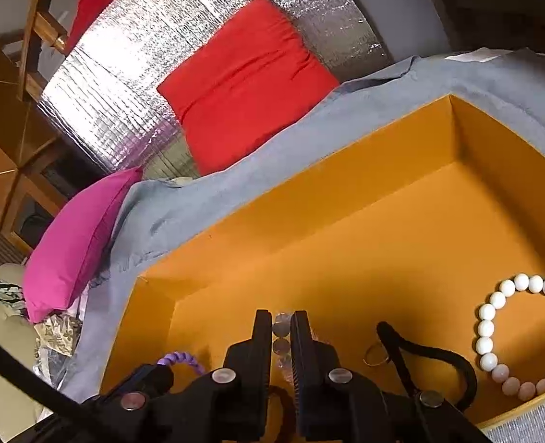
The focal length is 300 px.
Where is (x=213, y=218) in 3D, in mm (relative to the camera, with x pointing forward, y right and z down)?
(459, -93, -5)

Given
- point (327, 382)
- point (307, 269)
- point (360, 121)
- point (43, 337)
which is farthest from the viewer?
point (43, 337)

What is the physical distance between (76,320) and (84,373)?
0.852ft

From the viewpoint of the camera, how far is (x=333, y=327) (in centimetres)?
18.9

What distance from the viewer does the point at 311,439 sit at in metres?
0.064

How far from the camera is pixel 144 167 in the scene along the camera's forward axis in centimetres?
96.1

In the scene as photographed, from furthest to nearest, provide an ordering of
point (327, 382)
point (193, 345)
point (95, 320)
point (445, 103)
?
point (95, 320)
point (193, 345)
point (445, 103)
point (327, 382)

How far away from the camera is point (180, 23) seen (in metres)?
0.675

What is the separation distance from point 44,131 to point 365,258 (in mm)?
1160

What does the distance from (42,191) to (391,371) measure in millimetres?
1048

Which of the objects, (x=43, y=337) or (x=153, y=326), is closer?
(x=153, y=326)

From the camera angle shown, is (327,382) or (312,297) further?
(312,297)

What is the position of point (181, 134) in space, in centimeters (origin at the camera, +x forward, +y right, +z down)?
(90.9, -29.9, -28.7)

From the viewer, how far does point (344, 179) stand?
233 millimetres

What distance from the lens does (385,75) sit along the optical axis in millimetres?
438

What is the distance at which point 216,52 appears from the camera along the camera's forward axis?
684 millimetres

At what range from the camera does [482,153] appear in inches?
6.86

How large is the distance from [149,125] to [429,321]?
957 millimetres

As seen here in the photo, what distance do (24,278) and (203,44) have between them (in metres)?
0.782

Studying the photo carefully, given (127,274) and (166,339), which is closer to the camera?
(166,339)

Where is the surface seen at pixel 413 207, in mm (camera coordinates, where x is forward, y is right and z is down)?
(215, 111, -12)

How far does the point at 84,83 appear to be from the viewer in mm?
750

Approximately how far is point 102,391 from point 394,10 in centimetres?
103.0
